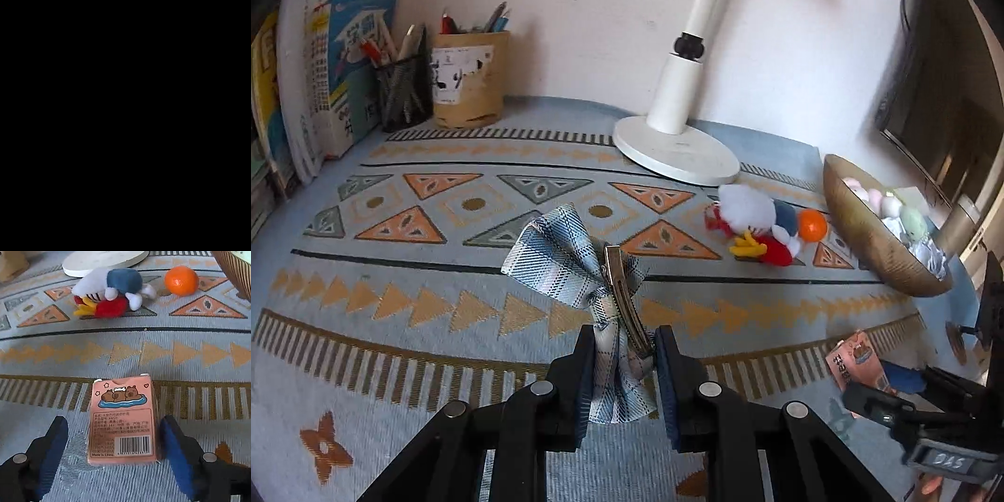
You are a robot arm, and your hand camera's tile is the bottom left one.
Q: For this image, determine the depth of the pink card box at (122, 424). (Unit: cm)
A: 11.0 cm.
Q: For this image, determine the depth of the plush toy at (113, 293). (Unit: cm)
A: 18.6 cm.
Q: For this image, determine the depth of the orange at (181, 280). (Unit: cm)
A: 18.1 cm.
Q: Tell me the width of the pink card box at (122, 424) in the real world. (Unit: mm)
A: 40 mm.
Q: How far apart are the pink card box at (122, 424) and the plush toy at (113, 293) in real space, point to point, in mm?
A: 134 mm.
